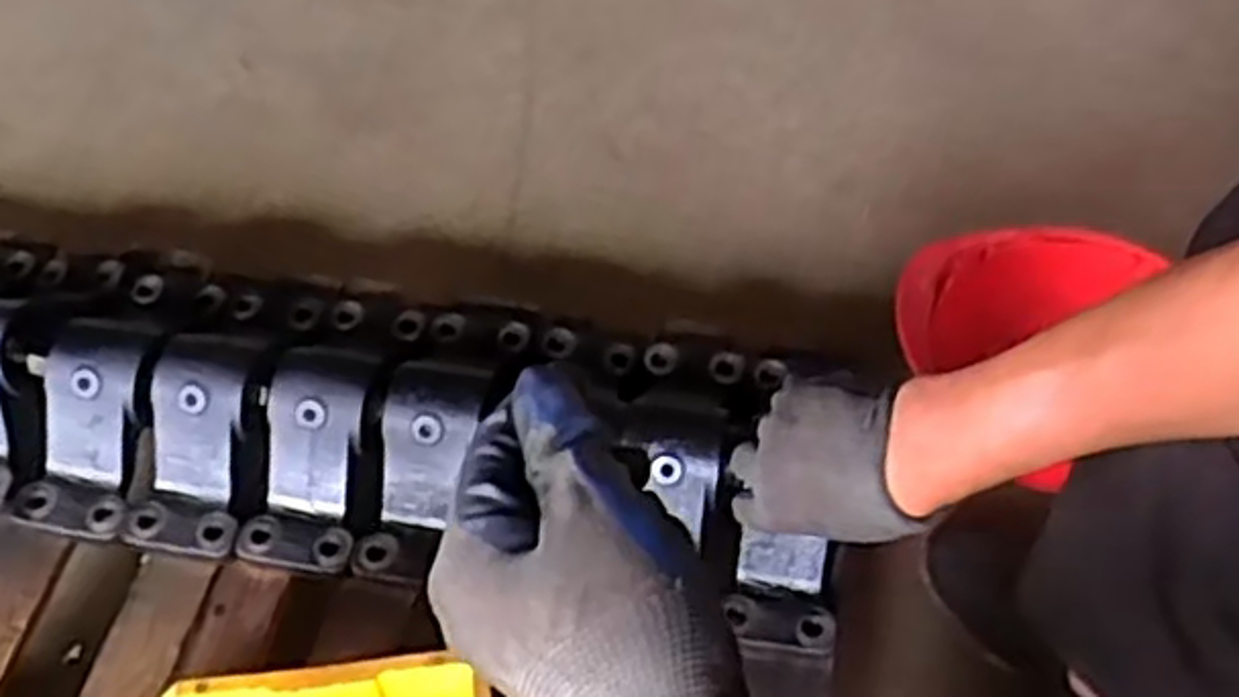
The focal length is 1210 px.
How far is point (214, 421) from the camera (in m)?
0.838
